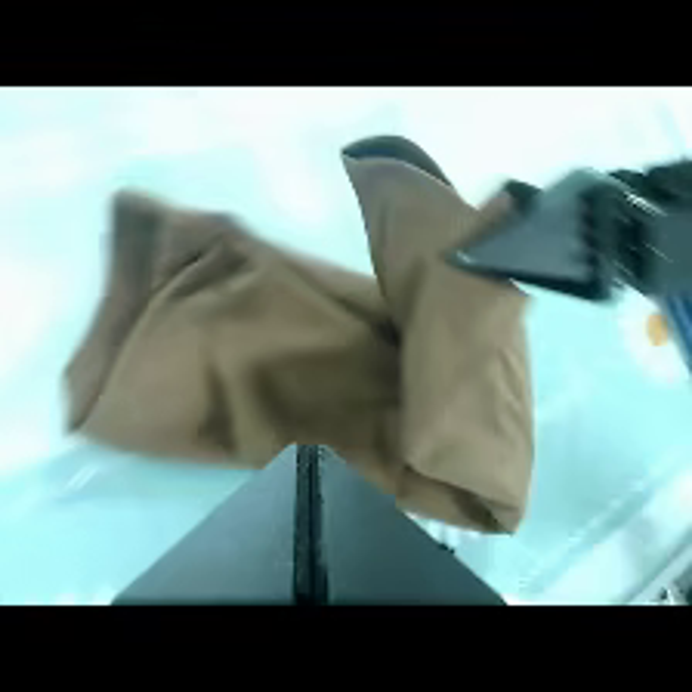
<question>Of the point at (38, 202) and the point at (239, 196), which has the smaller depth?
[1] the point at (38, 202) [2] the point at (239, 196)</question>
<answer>1</answer>
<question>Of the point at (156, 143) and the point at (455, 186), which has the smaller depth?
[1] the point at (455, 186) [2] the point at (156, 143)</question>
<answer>2</answer>
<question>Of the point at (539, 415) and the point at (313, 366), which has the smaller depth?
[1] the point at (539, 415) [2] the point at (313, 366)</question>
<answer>2</answer>
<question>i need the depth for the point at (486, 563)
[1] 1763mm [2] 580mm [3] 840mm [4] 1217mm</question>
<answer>2</answer>
